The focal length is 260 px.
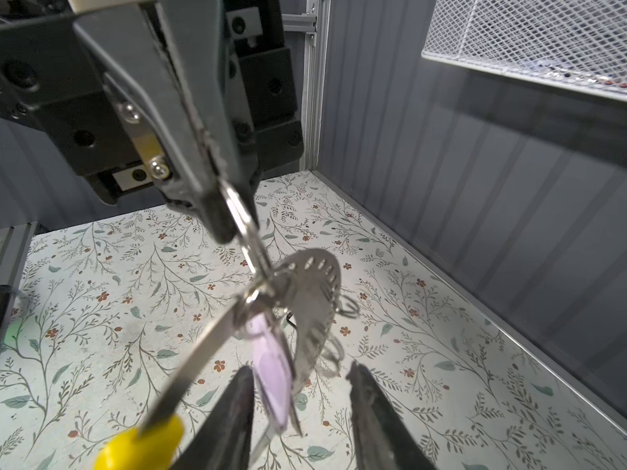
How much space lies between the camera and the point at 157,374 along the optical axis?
369 mm

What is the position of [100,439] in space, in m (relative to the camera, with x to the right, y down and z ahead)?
(-0.255, 0.229, 0.310)

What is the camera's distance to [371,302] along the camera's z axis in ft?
1.609

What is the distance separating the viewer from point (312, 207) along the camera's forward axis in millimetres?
709

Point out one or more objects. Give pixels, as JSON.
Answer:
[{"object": "lilac-tagged key", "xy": [271, 378]}, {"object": "thin grey metal keyring", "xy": [193, 366]}]

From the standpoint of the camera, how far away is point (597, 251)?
1.221ft

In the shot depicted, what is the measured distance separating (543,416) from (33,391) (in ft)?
2.246

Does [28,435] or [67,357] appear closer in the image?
[28,435]

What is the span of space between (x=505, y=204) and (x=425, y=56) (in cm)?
26.1

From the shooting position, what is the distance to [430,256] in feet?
2.009

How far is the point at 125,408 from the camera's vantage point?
0.336 m

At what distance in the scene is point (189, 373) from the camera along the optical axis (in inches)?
2.64

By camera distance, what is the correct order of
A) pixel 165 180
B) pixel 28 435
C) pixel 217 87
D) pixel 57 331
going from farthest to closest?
pixel 57 331, pixel 28 435, pixel 165 180, pixel 217 87

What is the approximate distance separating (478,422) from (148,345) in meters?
0.477

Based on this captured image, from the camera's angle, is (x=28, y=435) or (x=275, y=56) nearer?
(x=275, y=56)

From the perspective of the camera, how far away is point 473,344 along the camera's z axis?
0.445 meters

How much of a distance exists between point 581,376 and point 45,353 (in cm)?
81.8

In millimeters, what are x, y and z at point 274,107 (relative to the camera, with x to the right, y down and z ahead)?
(-19, -58, 126)
